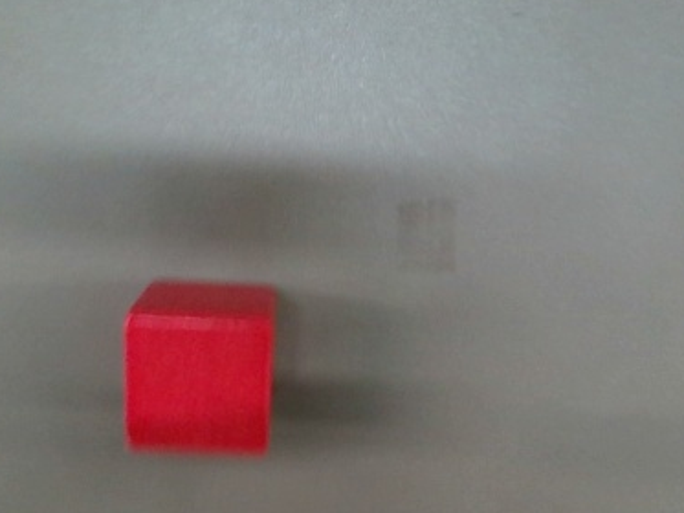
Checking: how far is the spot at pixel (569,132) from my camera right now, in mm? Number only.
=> 278
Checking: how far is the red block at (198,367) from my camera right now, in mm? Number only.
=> 239
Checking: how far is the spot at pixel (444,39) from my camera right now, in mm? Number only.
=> 267
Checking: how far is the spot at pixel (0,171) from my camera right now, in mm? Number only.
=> 262
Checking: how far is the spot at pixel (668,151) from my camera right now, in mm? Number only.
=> 283
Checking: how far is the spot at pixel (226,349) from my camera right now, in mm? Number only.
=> 238
